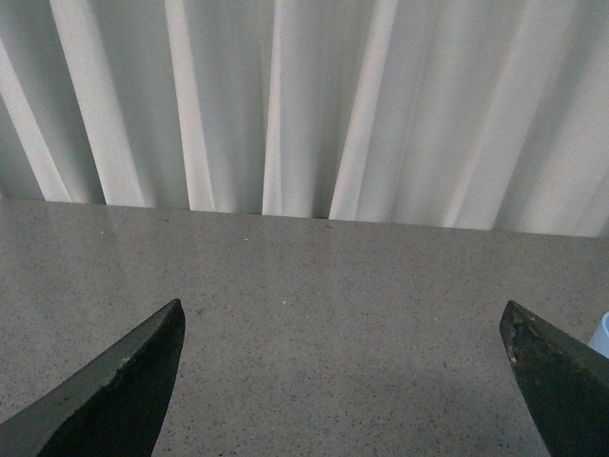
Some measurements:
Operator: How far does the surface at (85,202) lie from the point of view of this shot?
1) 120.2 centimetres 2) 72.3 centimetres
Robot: 2) 72.3 centimetres
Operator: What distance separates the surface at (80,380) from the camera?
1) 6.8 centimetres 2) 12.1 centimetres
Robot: 1) 6.8 centimetres
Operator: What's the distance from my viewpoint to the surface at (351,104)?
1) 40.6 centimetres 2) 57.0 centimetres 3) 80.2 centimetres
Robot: 2) 57.0 centimetres
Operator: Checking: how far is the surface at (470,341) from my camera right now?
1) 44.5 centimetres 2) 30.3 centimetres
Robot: 1) 44.5 centimetres
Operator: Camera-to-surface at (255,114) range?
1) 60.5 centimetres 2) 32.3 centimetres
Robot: 1) 60.5 centimetres
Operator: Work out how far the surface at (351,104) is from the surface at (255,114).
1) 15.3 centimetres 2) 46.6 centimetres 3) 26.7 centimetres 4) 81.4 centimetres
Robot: 1) 15.3 centimetres
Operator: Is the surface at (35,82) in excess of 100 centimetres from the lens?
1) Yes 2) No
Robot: 2) No
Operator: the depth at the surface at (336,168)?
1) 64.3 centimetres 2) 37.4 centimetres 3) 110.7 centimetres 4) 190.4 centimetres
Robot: 1) 64.3 centimetres
